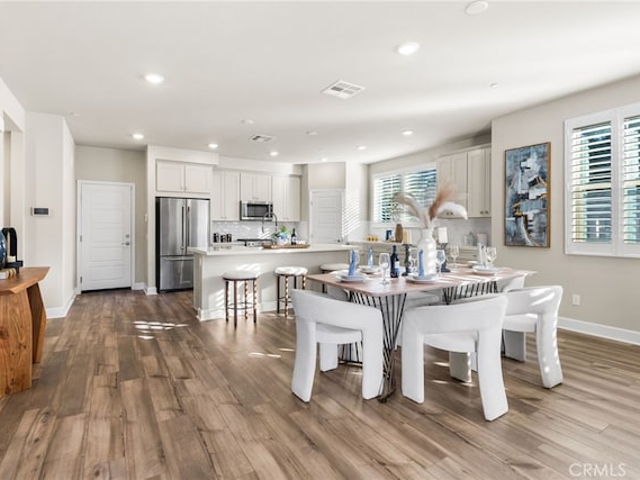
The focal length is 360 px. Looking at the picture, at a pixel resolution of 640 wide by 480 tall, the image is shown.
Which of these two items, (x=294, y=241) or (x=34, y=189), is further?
(x=294, y=241)

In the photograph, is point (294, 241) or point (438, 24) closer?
point (438, 24)

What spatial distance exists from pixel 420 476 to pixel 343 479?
0.36 meters

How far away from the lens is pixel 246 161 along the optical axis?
7.62 meters

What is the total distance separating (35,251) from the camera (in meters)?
4.48

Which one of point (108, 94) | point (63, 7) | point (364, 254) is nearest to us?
point (63, 7)

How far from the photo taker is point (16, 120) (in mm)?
3936

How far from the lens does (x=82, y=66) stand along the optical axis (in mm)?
3181

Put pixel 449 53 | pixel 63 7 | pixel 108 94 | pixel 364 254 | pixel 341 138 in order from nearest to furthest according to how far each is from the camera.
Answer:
1. pixel 63 7
2. pixel 449 53
3. pixel 108 94
4. pixel 341 138
5. pixel 364 254

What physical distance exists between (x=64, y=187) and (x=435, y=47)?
15.8 ft

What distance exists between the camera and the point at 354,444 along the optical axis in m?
1.94

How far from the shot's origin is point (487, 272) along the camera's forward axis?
3151mm

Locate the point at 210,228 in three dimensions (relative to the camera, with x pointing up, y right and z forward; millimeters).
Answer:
(224, -2184, 7123)

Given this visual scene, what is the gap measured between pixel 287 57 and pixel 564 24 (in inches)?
82.3

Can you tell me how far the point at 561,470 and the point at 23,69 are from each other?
4.94 metres

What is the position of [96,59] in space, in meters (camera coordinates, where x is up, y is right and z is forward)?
(1.55, -1.92, 3.03)

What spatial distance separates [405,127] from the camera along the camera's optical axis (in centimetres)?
525

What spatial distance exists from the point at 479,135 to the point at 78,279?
7.22 metres

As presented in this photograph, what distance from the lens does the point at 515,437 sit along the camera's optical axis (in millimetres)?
2031

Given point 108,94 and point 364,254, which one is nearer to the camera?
point 108,94

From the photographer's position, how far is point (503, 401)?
2.28 meters

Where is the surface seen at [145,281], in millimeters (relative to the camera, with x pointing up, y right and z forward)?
(-795, -3340, 6791)

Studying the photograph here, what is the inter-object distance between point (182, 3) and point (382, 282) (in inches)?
91.0
